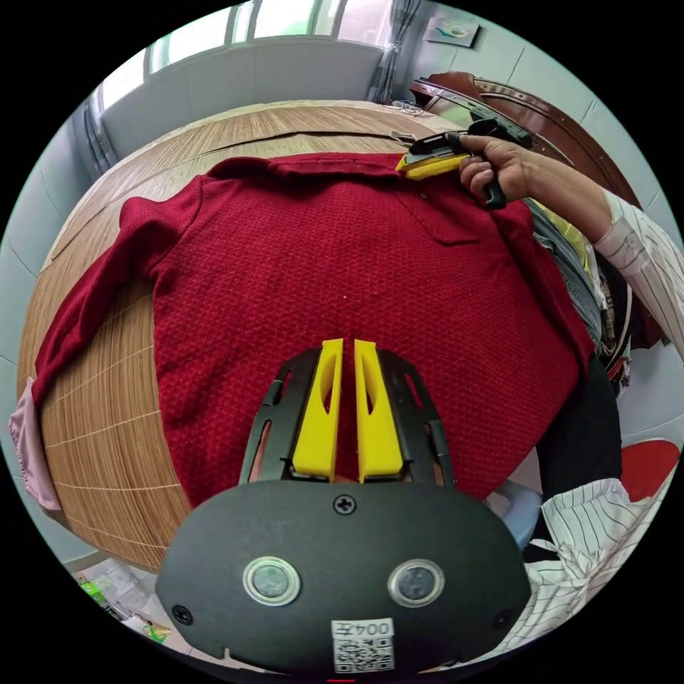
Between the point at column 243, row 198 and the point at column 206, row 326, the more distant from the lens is the point at column 243, row 198.
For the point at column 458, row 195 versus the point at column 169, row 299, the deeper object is the point at column 458, row 195.
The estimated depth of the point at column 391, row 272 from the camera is 8.5 inches.
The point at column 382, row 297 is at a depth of 8.0 inches.
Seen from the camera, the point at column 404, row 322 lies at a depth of 7.7 inches.
